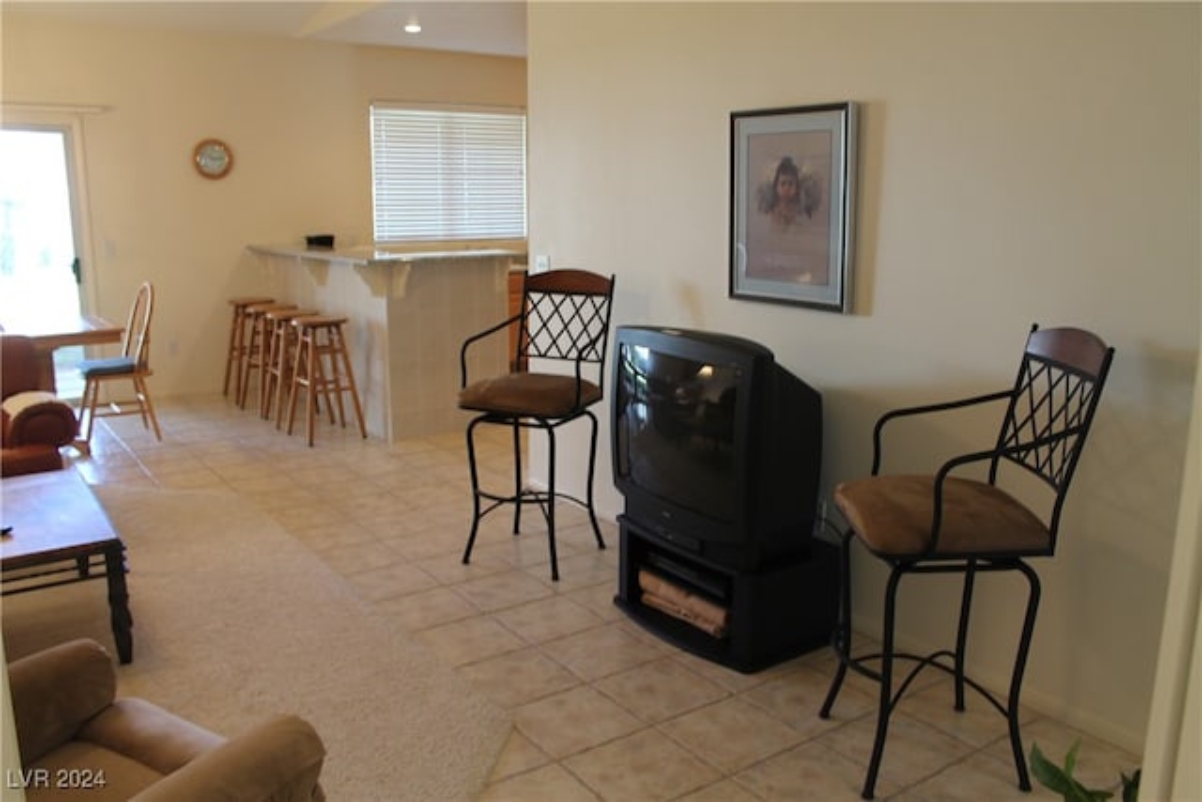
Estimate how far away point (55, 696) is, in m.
1.854
